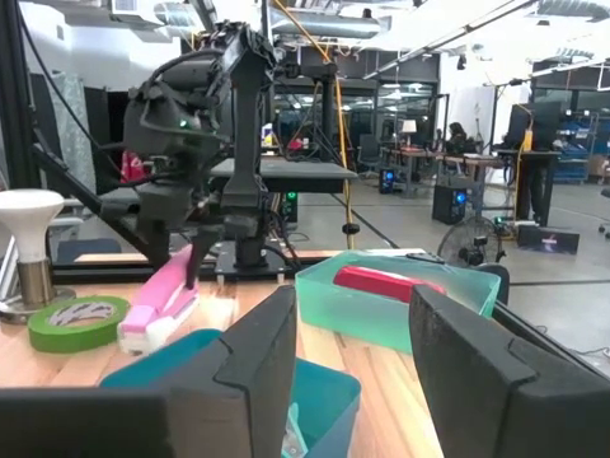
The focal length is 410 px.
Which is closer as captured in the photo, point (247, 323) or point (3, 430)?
point (3, 430)

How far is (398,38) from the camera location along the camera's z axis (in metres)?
5.05

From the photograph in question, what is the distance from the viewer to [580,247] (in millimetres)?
3930

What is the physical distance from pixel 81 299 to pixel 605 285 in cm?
355.3

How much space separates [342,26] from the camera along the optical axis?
4.90 meters

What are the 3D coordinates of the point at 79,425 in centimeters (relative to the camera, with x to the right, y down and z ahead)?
(-1.9, 1.7, 3.5)

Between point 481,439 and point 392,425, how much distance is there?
34.9 cm

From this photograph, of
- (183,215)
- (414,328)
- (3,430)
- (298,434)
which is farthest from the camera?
(183,215)

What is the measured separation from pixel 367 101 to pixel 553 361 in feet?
19.23

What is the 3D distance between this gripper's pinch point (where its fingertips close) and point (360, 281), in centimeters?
48.5

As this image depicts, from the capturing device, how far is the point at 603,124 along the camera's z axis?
5.16m

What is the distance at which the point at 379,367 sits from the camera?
47.6 cm

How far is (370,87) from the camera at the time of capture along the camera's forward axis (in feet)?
17.93

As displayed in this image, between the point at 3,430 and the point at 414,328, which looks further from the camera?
the point at 414,328

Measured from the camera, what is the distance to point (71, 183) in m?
0.69

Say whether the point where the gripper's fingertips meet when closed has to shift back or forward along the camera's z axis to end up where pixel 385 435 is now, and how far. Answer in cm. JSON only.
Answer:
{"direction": "forward", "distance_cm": 25.8}

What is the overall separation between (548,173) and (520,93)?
1.82 metres

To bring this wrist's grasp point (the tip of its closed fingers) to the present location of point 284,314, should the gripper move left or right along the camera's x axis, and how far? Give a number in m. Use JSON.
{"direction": "left", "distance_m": 0.018}

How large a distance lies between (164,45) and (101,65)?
81.1 centimetres

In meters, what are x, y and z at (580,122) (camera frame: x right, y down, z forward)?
(3.608, -1.391, 5.232)

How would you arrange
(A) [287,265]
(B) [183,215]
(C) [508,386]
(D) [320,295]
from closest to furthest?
1. (C) [508,386]
2. (B) [183,215]
3. (D) [320,295]
4. (A) [287,265]

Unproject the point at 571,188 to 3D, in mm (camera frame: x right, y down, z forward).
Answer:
(3634, -546, 5453)

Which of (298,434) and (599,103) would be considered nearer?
(298,434)

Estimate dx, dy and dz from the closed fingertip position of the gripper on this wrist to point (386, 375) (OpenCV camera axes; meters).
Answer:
(0.079, 0.147, 0.350)

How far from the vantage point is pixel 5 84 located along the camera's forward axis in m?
0.63

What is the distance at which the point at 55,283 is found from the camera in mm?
720

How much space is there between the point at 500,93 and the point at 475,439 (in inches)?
225.15
